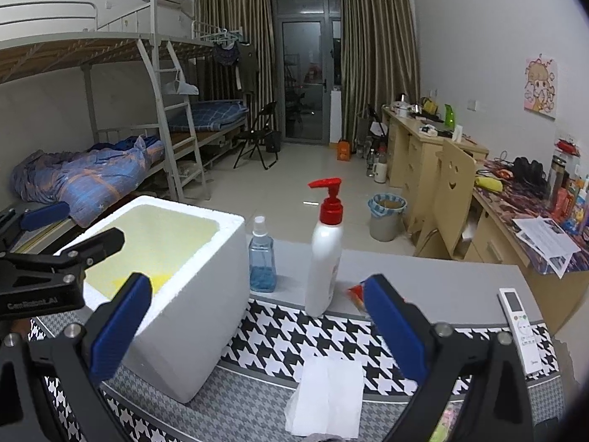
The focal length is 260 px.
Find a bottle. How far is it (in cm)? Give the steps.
Pixel: (327, 235)
Edges: (311, 246), (341, 247)
Size in pixels = √((341 − 311)² + (247 − 246)²) = 30 px
Physical size ≈ 3.6 cm
Depth = focal length × physical size ÷ size in pixels = 260 × 3.6 ÷ 30 = 31.2 cm
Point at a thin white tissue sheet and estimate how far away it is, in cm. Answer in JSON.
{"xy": [325, 403], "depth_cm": 21.2}
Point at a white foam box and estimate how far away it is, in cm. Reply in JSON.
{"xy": [197, 327], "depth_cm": 22.1}
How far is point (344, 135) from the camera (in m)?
3.47
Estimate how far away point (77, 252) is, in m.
0.13
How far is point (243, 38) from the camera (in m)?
3.23
